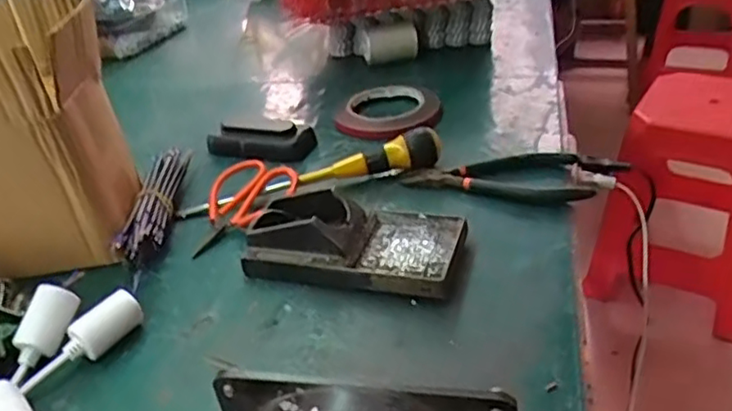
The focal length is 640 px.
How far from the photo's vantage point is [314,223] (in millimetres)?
462

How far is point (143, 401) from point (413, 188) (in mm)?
280

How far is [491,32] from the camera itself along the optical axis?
0.824 metres

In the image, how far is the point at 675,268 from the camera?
4.242ft

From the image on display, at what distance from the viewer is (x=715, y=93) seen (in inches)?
47.56

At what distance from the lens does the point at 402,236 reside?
499 millimetres

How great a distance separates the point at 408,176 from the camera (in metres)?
0.579

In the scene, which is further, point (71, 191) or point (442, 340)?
point (71, 191)

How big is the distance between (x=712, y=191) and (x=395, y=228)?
1.141 m

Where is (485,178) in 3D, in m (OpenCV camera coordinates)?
(0.103, -0.024, 0.551)

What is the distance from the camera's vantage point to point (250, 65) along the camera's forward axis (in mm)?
1160

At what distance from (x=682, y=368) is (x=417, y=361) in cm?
121.4

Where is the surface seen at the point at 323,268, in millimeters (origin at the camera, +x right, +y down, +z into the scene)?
(-32, 46, 470)

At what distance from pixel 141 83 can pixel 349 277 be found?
1.912 feet

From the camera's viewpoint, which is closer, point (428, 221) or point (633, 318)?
point (428, 221)

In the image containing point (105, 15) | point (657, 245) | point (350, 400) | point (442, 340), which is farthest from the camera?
point (657, 245)

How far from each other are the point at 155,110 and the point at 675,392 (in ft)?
4.131

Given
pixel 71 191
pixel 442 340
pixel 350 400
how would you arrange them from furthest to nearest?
pixel 71 191 → pixel 442 340 → pixel 350 400

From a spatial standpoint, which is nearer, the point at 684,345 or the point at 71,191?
the point at 71,191

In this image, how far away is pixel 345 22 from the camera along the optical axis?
800mm

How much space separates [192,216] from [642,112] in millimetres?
908

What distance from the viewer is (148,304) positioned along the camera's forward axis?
1.569ft

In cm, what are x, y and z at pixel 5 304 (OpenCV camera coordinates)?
(-25.3, 7.0, 44.9)
